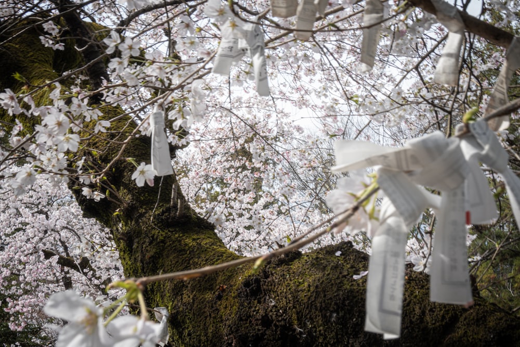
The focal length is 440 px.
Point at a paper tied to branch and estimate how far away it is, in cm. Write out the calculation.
Location: (404, 213)
Edges: (397, 336), (414, 139)
Apparent size = sqrt((414 - 397)^2 + (336 - 139)^2) = 198 px
Actual size: about 11.6 cm
Depth = focal length * actual size / apparent size = 440 * 11.6 / 198 = 25.8 cm
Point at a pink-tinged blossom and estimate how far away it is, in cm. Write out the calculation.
Location: (349, 198)
Edges: (340, 177), (369, 235)
Apparent size = sqrt((369 - 340)^2 + (235 - 177)^2) = 65 px
Actual size: about 4.1 cm
Depth = focal length * actual size / apparent size = 440 * 4.1 / 65 = 27.8 cm
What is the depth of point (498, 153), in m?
0.26
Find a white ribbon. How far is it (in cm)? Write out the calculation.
Location: (241, 47)
Edges: (226, 22), (267, 95)
Apparent size = sqrt((267 - 226)^2 + (95 - 22)^2) = 84 px
Actual size: about 8.1 cm
Depth = focal length * actual size / apparent size = 440 * 8.1 / 84 = 42.4 cm
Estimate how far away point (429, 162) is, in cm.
25.4
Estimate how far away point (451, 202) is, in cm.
26.1
